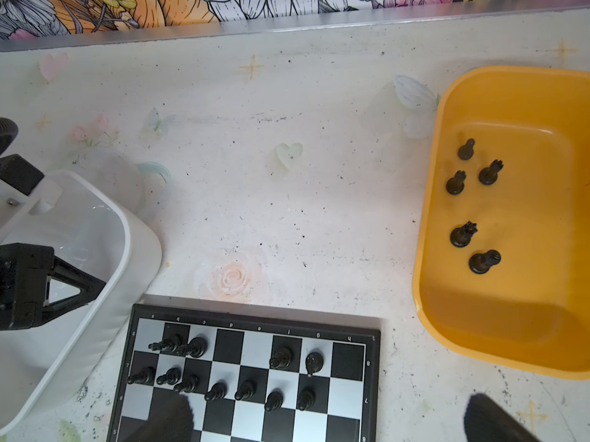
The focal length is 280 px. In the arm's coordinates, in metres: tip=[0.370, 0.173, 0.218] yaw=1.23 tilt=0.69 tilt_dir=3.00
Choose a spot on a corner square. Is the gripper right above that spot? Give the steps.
Corner square: pixel (349, 354)
Spot straight below the gripper: (358, 344)
Error right in the picture ≈ -0.009 m
Error up in the picture ≈ -0.008 m
Picture right, in the arm's axes = (cos(yaw), sin(yaw)) = (cos(1.23), sin(1.23)) = (0.334, 0.942)
Picture up, in the arm's axes = (-sin(yaw), cos(yaw)) = (-0.942, 0.334)
Move = error right × picture right + error up × picture up = -0.009 × (0.334, 0.942) + (-0.008) × (-0.942, 0.334) = (0.005, -0.011) m
New position = tip + move = (0.370, 0.173) + (0.005, -0.011) = (0.375, 0.162) m
Distance to move = √(0.005² + (-0.011)²) = 0.012 m
Lined up (within 0.02 m)? 0.012 < 0.02, so yes
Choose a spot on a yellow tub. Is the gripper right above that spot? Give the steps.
Yellow tub: pixel (547, 315)
Spot straight below the gripper: (358, 344)
Error right in the picture ≈ 0.183 m
Error up in the picture ≈ 0.025 m
Picture right, in the arm's axes = (cos(yaw), sin(yaw)) = (cos(1.23), sin(1.23)) = (0.334, 0.942)
Picture up, in the arm's axes = (-sin(yaw), cos(yaw)) = (-0.942, 0.334)
Move = error right × picture right + error up × picture up = 0.183 × (0.334, 0.942) + 0.025 × (-0.942, 0.334) = (0.038, 0.181) m
New position = tip + move = (0.370, 0.173) + (0.038, 0.181) = (0.408, 0.354) m
Distance to move = √(0.038² + 0.181²) = 0.185 m
Lined up (within 0.02 m)? 0.185 ≥ 0.02, so no
